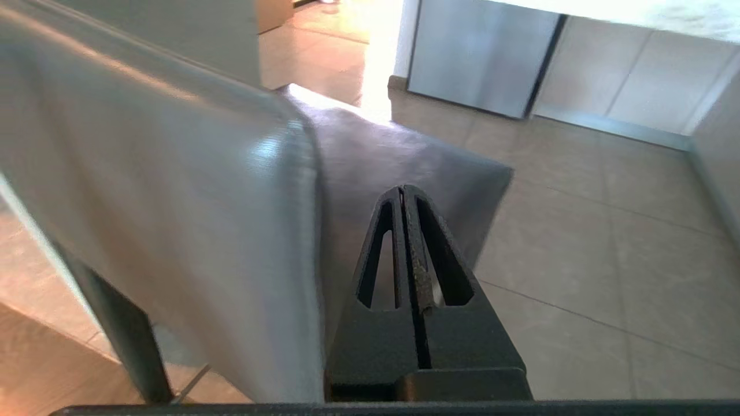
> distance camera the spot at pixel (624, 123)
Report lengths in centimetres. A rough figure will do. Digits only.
183
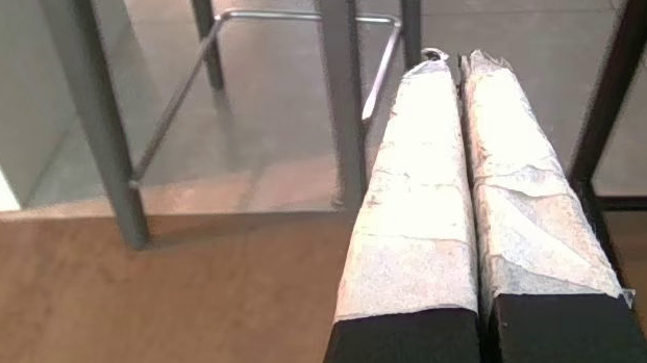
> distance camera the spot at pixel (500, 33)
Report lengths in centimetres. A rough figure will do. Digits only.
142
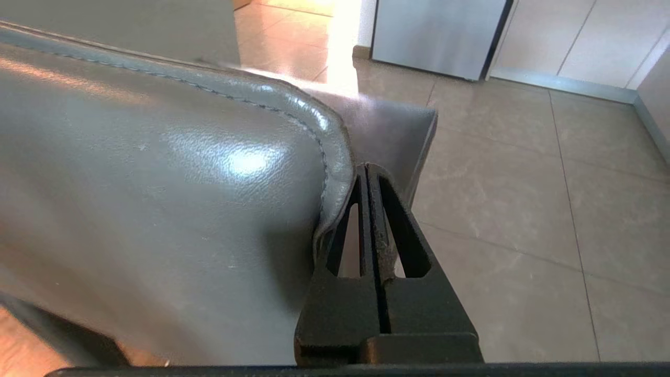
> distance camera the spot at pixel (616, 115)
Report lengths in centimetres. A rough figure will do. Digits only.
170
